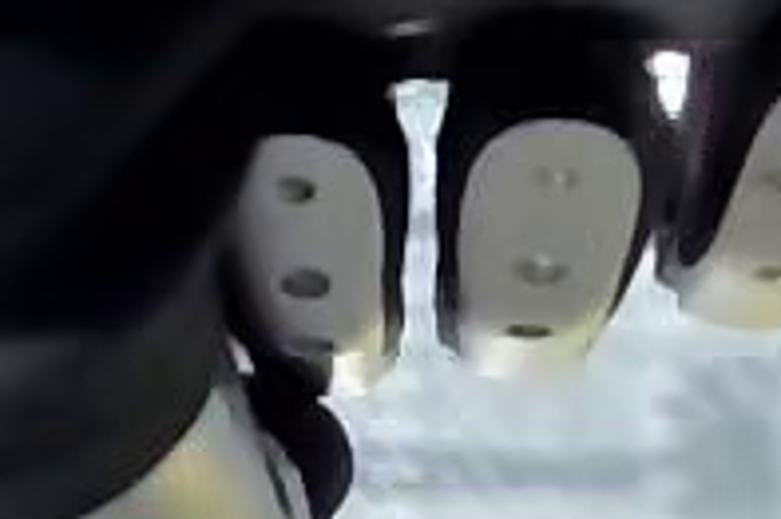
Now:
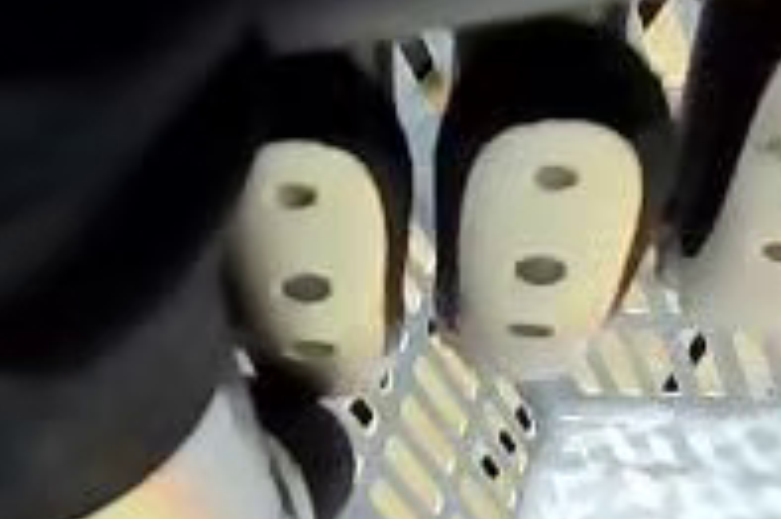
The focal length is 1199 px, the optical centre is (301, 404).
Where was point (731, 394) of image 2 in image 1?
hidden
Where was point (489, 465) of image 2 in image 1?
hidden
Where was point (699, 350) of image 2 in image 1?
hidden
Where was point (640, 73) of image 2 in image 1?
on the gripper
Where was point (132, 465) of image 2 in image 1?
on the gripper
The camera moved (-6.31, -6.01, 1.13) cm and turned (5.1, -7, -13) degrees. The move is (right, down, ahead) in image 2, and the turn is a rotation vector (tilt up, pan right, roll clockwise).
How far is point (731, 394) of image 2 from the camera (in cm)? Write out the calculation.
In image 1: hidden, so can't triangulate
Depth: about 36.9 cm
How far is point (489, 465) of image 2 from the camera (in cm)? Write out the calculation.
In image 1: hidden, so can't triangulate
Depth: about 35.2 cm
